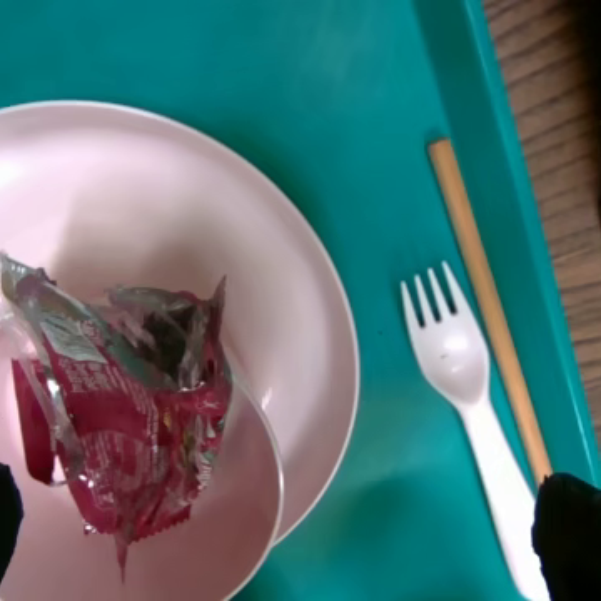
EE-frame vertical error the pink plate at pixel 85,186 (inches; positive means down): -1.0
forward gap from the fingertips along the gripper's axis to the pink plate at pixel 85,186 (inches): 4.5
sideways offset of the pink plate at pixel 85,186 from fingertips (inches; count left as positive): 2.6
